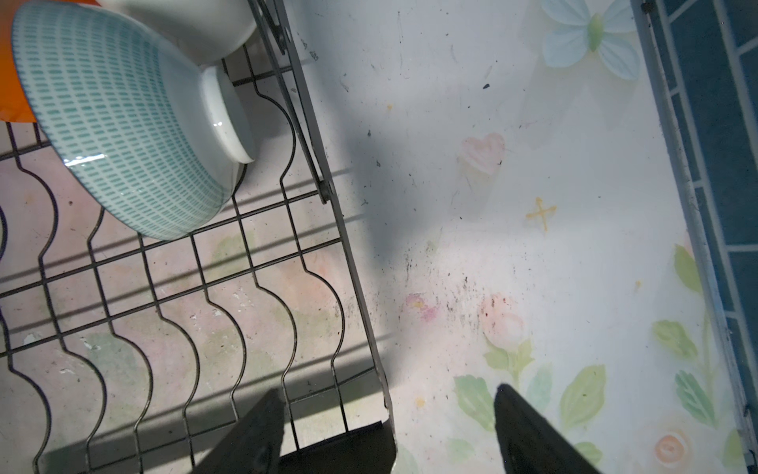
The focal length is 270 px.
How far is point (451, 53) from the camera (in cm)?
23.1
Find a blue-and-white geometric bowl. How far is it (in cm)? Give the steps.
Position in the image: (143, 121)
Endpoints: (78, 179), (163, 38)
Apparent span = sqrt((163 - 78)**2 + (179 - 38)**2) = 165 px
Real span ~ 7.4 cm
Depth = focal length * real span / apparent span = 270 * 7.4 / 165 = 12.1 cm
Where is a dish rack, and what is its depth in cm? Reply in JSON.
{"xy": [138, 448], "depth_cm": 20.4}
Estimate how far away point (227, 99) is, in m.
0.148
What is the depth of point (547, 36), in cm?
23.3
